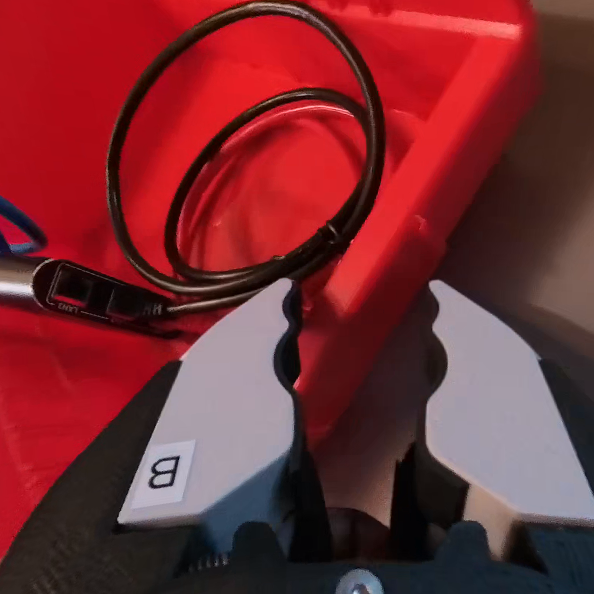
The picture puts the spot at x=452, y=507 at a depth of 6.5cm.
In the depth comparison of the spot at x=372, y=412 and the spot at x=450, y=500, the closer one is the spot at x=450, y=500.
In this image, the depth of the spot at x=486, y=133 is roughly 11.9cm.
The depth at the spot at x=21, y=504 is 14.1cm.
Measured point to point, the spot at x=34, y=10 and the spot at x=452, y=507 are 33.7cm apart.
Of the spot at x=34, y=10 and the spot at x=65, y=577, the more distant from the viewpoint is the spot at x=34, y=10.
